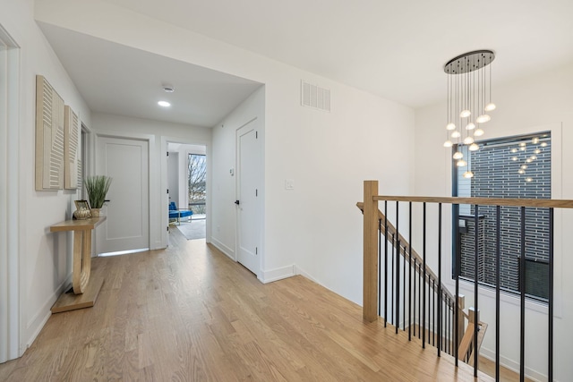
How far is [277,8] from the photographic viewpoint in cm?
209

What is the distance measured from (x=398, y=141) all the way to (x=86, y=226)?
15.2 ft

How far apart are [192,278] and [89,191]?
1624 mm

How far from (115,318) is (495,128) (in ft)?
17.5

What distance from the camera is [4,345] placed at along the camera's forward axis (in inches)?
59.9

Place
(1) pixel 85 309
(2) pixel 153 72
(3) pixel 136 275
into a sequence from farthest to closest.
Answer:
(3) pixel 136 275 → (2) pixel 153 72 → (1) pixel 85 309

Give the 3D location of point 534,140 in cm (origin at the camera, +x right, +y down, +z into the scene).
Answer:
(348, -72, 337)

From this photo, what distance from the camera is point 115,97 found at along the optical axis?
3225 millimetres

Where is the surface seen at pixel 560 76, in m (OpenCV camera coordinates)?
(3.51, -1.47, 3.09)

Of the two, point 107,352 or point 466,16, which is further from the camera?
point 466,16

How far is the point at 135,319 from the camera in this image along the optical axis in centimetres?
202

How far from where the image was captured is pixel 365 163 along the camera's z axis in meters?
3.88

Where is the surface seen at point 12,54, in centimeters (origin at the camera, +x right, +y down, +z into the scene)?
(-176, -88, 155)

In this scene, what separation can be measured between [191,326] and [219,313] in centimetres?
26

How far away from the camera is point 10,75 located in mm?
1540

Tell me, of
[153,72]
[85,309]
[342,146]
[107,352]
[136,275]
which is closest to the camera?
[107,352]

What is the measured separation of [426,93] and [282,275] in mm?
3683

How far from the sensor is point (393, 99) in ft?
14.0

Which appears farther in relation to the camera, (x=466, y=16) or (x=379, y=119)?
(x=379, y=119)

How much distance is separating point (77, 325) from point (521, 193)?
5.50 meters

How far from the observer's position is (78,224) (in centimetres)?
213

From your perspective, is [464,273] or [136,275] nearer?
[136,275]

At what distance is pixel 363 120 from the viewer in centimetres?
388
